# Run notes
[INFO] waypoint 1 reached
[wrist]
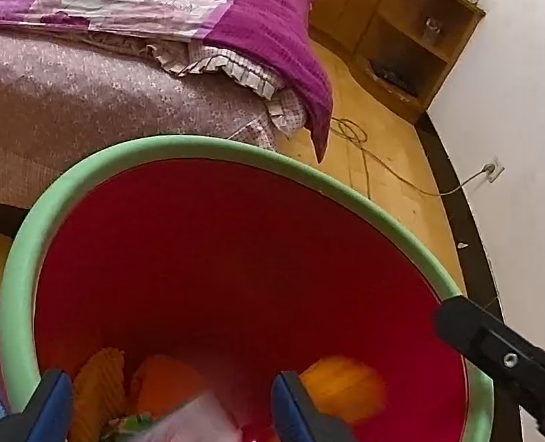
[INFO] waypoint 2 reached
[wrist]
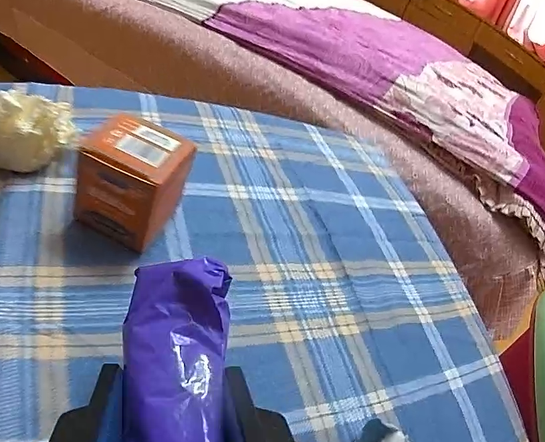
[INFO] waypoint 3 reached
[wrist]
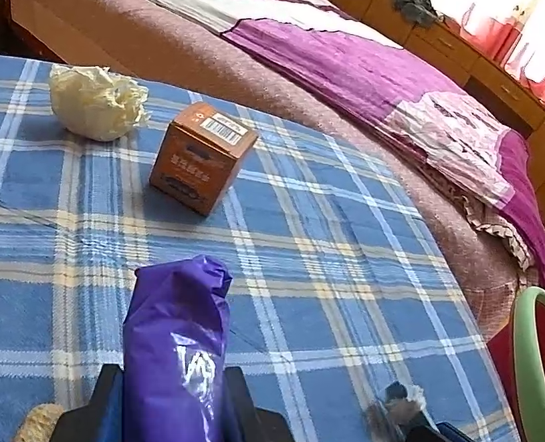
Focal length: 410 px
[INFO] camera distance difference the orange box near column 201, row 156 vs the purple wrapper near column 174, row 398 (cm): 13
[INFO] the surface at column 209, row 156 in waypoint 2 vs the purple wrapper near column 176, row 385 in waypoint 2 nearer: purple wrapper near column 176, row 385 in waypoint 2
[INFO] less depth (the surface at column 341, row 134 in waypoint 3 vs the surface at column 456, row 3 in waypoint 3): surface at column 341, row 134 in waypoint 3
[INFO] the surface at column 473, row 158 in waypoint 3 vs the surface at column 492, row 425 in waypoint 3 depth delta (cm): 54
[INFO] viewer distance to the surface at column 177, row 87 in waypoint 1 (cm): 53
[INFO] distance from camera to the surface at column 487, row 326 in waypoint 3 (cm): 70
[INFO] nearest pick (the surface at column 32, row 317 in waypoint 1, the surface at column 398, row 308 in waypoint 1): surface at column 32, row 317 in waypoint 1
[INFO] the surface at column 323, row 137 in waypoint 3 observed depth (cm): 44
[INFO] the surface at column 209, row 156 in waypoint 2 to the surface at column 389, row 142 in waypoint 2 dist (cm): 50
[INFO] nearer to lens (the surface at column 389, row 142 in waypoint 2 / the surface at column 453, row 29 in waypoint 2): surface at column 389, row 142 in waypoint 2
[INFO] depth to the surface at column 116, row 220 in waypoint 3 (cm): 21
